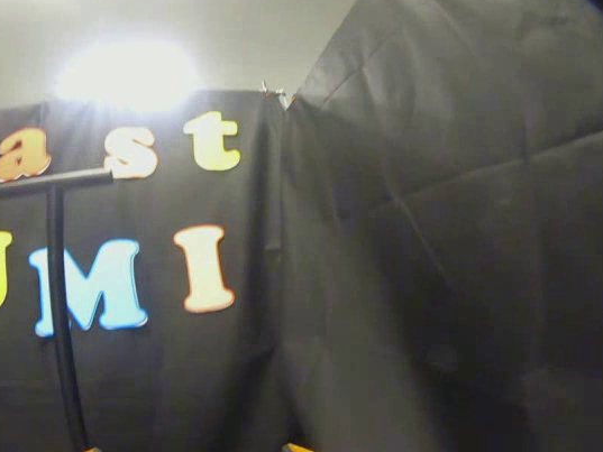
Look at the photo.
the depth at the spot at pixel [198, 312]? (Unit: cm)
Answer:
107.1cm
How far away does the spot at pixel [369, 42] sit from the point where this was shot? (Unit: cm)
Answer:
66.4cm
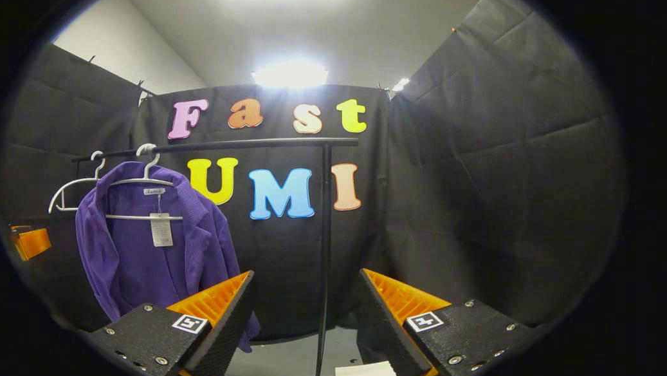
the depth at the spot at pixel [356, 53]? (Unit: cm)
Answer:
233.4cm
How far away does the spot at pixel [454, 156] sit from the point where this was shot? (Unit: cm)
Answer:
66.1cm
